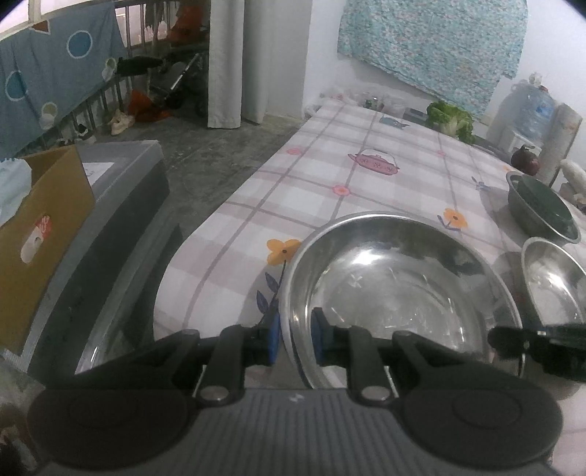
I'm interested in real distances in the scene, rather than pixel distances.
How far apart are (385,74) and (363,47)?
0.28 m

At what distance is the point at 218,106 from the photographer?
4.640 ft

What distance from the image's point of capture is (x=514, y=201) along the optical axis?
0.30m

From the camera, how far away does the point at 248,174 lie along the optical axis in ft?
3.90

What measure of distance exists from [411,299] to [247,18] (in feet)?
5.40

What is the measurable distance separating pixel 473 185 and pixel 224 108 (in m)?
1.47

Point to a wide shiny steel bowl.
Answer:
[399,289]

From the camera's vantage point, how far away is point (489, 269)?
18.6cm

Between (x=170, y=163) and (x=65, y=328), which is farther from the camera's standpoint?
(x=170, y=163)

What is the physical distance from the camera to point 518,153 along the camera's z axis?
1.886 ft

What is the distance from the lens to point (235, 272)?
0.21 meters

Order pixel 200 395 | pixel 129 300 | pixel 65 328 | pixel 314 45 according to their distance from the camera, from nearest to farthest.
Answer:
pixel 200 395 → pixel 65 328 → pixel 129 300 → pixel 314 45

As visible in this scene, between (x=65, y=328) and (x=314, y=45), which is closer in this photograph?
(x=65, y=328)

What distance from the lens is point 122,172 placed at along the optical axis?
0.45 meters

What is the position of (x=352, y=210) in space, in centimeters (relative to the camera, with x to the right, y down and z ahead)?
(6.2, -4.1, 28.6)

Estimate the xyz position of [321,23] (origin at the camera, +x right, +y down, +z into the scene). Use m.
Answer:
(0.173, -1.460, 1.321)

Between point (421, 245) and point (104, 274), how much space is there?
0.52 metres

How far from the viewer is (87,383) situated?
0.172 feet
